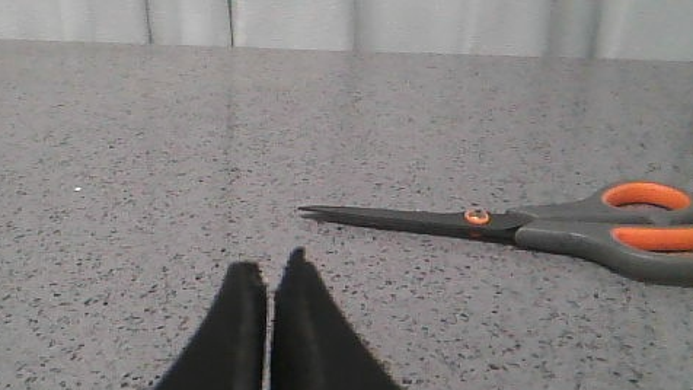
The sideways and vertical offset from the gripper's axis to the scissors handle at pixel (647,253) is 15.4 cm to the right and 8.6 cm down.
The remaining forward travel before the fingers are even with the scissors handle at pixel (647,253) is 15.5 cm.
